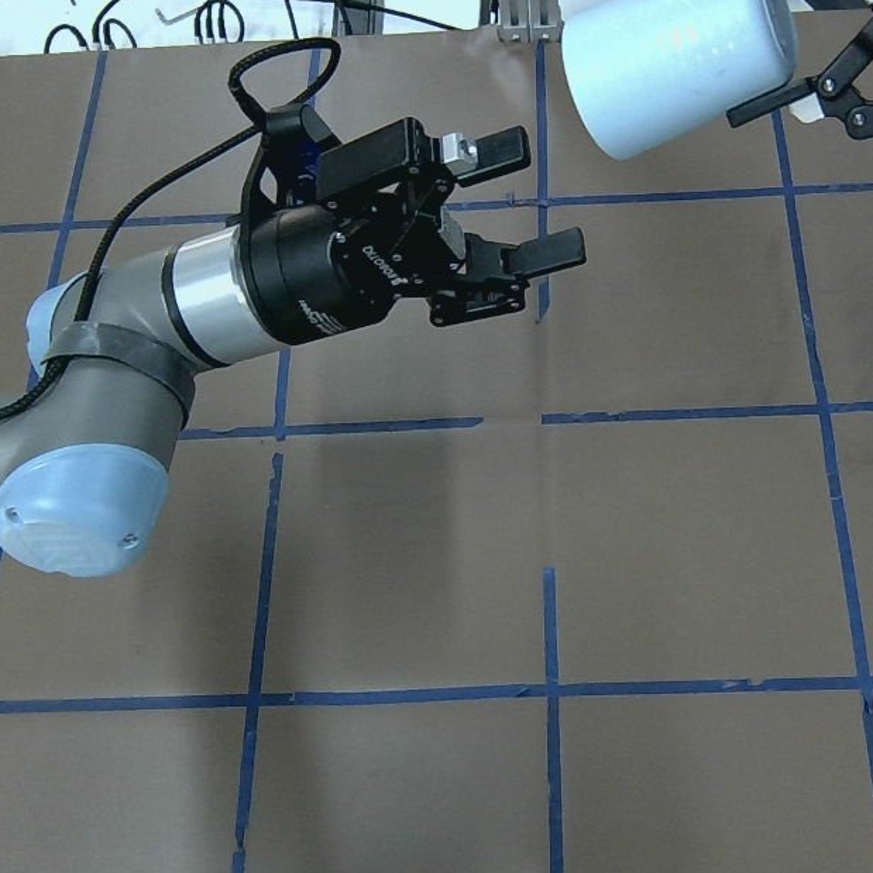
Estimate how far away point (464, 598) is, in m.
0.822
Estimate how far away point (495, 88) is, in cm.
104.0
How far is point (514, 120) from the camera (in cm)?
103.1
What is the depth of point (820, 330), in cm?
90.5
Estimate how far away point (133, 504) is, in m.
0.501
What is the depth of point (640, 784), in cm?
75.1
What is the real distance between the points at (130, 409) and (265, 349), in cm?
8.2
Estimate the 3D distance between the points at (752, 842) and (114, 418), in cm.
54.2
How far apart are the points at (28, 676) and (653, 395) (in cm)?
57.9
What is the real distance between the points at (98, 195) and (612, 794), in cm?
78.3
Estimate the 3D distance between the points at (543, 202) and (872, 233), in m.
0.319
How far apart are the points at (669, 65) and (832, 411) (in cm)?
51.8
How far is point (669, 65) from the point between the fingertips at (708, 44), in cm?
3.2
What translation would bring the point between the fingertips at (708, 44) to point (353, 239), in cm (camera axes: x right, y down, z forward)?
-17.2, 7.0, 8.2
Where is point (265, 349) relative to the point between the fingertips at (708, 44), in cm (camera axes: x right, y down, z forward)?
-22.9, 12.4, 12.7
